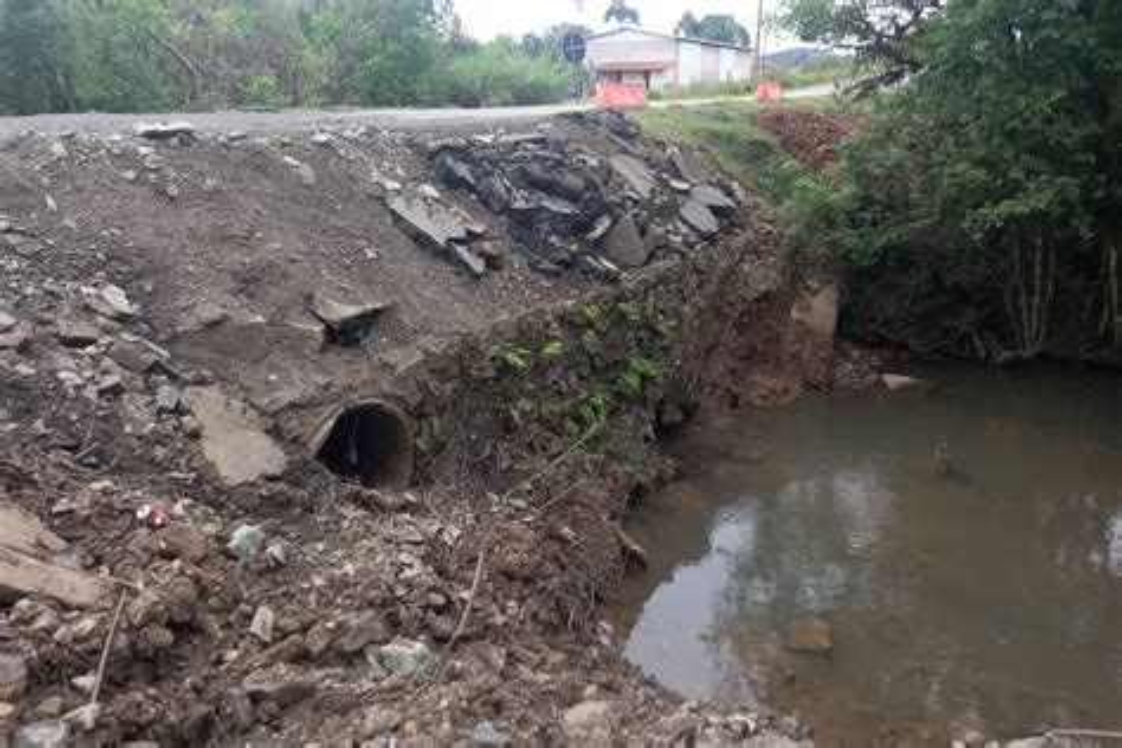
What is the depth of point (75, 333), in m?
7.012
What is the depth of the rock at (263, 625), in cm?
560.7
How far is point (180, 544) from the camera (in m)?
5.832
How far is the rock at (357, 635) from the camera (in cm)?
573.8
